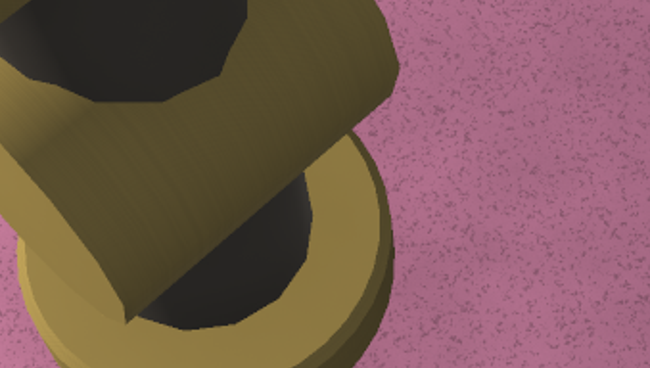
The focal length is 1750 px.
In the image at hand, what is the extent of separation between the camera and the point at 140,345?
643 millimetres

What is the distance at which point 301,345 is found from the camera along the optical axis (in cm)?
63.8

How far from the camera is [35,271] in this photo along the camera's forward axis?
0.66 metres

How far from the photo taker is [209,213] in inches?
21.11

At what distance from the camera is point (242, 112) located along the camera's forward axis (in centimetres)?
52.6

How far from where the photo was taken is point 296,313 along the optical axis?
25.35 inches

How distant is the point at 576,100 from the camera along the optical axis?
28.19 inches

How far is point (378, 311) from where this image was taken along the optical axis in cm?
66.2
